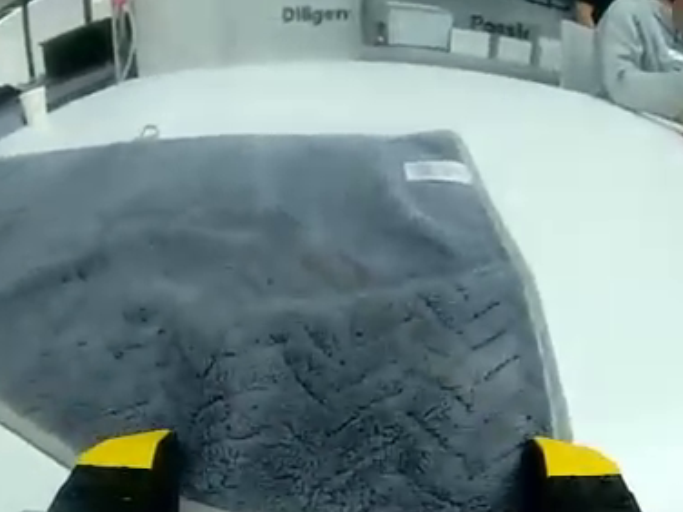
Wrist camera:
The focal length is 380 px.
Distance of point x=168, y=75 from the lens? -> Estimated at 97.6 centimeters.
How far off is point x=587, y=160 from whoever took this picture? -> Its depth is about 36.0 centimeters.
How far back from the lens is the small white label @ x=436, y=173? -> 28.5 centimeters or so.
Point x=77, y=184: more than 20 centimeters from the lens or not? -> yes
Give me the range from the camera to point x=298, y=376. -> 13.7 centimeters or so.
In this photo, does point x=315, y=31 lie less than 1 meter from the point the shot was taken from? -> no
